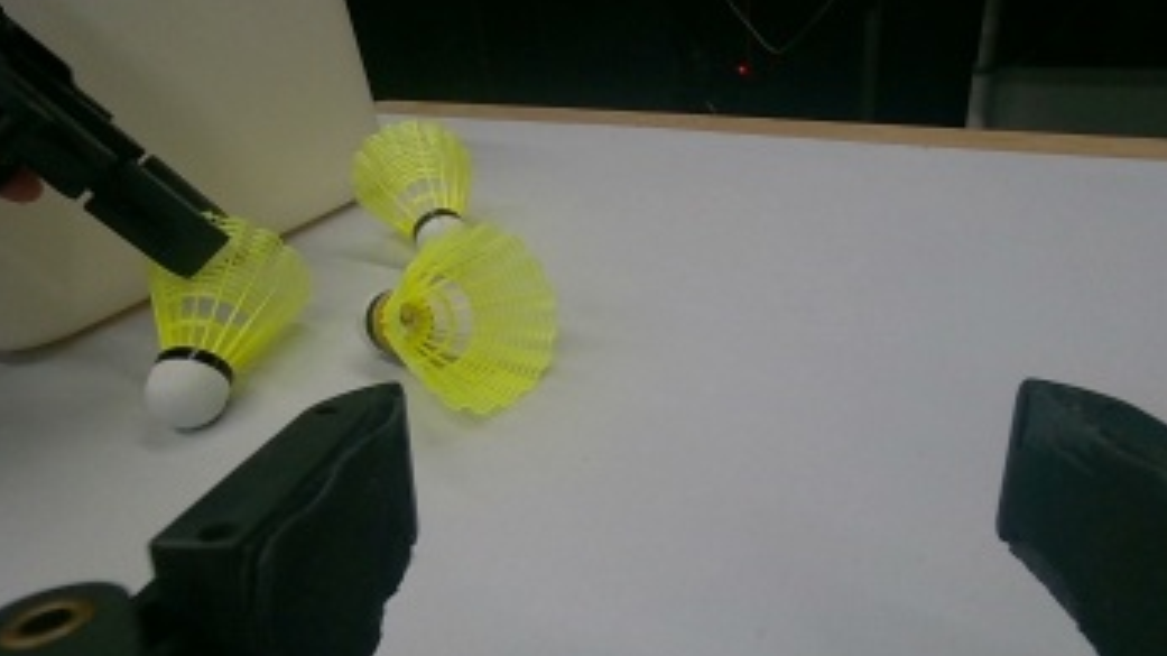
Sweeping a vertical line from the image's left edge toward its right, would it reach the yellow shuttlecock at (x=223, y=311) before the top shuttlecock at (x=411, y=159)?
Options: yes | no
yes
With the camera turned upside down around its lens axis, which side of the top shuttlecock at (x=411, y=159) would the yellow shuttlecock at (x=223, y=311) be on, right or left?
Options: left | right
right
